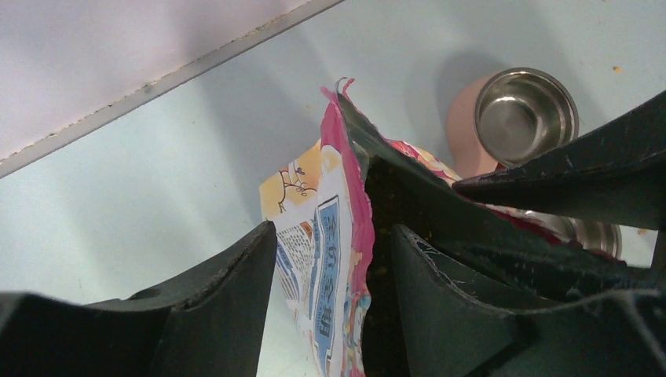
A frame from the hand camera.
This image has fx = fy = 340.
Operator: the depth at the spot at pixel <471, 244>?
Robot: 14.7 cm
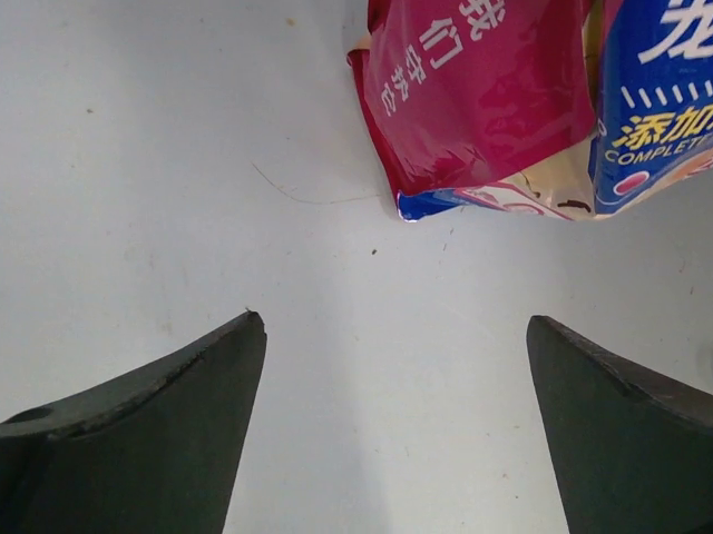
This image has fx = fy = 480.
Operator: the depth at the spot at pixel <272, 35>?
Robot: 29.1 cm
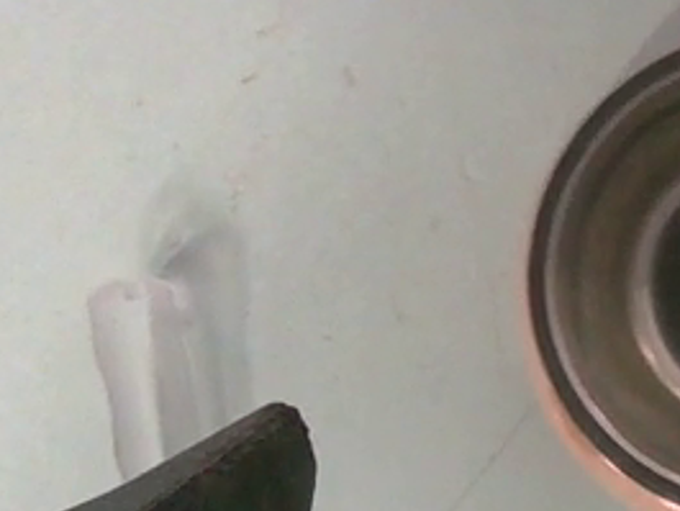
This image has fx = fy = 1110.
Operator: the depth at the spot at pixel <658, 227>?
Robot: 32.3 cm
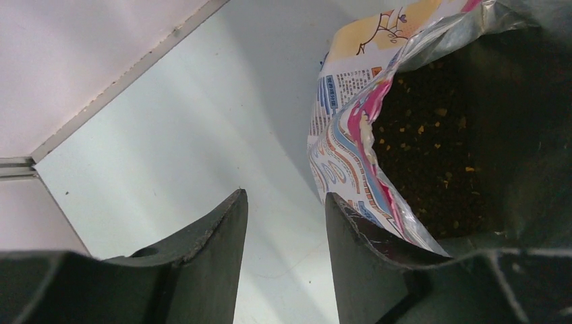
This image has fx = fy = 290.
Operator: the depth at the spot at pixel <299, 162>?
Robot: 44.8 cm
